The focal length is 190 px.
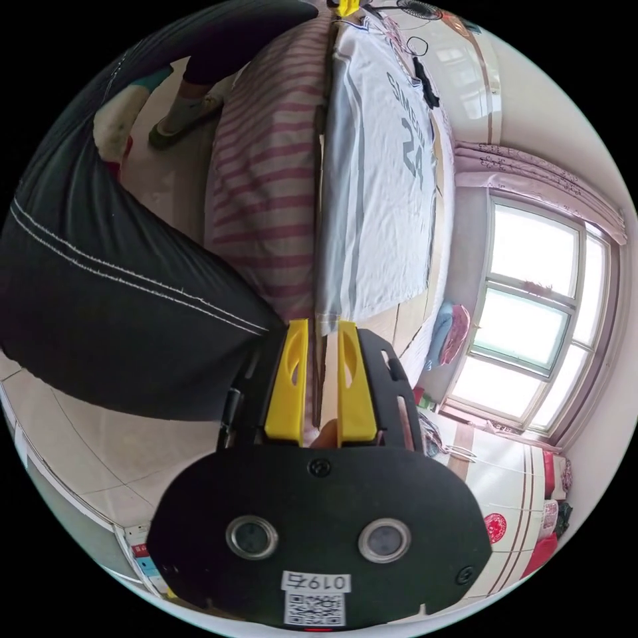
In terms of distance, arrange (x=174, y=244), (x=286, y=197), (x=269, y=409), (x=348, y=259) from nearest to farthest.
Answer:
(x=269, y=409), (x=174, y=244), (x=286, y=197), (x=348, y=259)

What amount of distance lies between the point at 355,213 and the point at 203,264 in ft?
0.67

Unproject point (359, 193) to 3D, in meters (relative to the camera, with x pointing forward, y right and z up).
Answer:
(0.228, 0.062, 0.186)

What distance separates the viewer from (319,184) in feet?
0.62

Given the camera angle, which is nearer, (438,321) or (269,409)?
(269,409)

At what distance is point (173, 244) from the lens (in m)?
0.11

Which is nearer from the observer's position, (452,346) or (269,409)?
(269,409)

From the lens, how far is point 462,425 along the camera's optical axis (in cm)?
210.8

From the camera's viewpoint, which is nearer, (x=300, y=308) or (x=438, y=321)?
(x=300, y=308)

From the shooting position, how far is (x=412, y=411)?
6.6cm

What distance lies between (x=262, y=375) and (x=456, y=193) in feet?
9.29

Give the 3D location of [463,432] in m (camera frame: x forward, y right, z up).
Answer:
(1.952, 2.133, -1.583)

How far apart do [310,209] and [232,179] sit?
179 mm

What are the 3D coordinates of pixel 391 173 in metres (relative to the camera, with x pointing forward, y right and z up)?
(0.283, 0.146, 0.295)

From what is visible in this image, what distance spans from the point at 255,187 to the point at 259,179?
0.01 meters

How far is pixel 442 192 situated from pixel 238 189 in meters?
1.21

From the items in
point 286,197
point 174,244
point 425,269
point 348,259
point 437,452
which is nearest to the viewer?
point 174,244

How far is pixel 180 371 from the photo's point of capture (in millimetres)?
116

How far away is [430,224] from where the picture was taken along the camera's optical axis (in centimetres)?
63.0

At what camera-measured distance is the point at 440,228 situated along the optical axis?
88.7 centimetres

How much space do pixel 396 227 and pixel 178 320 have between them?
0.41m

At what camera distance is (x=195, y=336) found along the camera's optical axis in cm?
11.9

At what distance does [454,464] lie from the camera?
4.871 feet
